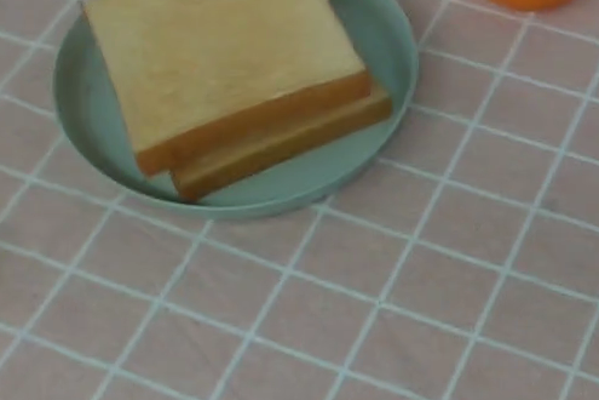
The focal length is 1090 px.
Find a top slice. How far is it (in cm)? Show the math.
Pixel: (224, 43)
Opposite edges: (115, 89), (333, 9)
Span in the image = √((333 - 115)² + (89 - 9)²) = 232 px
True span ≈ 11.3 cm
Depth = focal length × true span / span in the image = 1090 × 11.3 / 232 = 53.1 cm
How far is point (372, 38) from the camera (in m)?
0.591
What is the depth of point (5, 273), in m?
0.527
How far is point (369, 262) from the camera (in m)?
0.525
